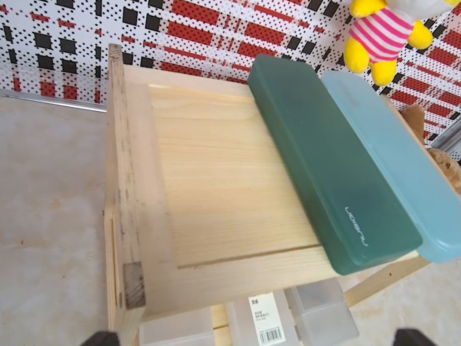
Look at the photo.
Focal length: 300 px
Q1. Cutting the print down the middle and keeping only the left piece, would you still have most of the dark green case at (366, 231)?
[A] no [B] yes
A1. A

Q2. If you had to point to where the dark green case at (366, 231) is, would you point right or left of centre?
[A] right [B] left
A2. A

